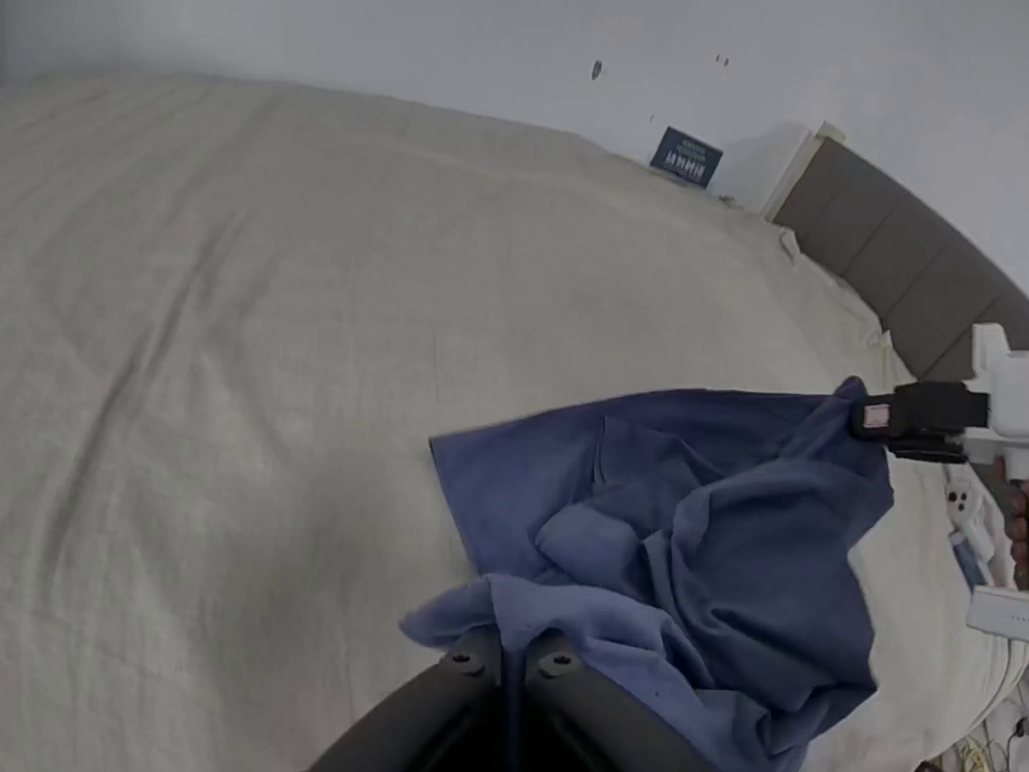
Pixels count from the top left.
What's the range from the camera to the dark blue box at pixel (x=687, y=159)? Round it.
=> Roughly 42 inches.
